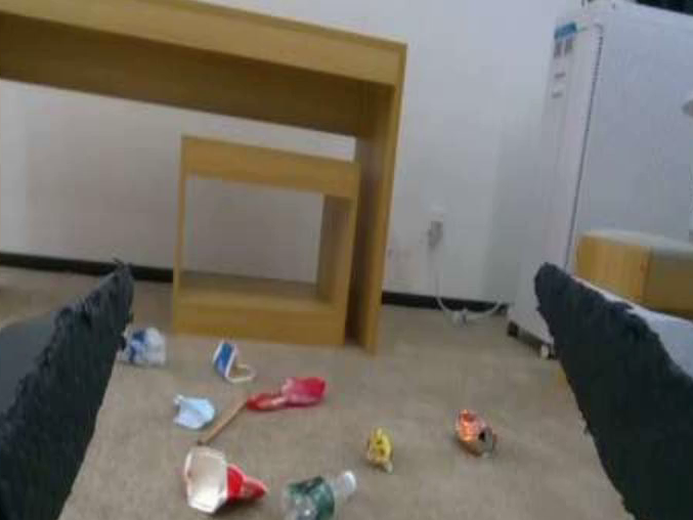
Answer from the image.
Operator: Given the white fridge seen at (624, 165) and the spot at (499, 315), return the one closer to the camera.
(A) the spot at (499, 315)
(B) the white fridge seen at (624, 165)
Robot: B
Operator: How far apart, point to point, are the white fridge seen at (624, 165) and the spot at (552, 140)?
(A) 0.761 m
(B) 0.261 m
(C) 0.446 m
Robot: B
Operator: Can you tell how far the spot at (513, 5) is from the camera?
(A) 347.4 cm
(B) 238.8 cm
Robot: B
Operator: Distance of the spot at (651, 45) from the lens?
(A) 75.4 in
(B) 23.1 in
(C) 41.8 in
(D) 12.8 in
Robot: A
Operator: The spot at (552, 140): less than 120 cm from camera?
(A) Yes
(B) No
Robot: B
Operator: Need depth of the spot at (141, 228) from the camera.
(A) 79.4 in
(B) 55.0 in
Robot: A
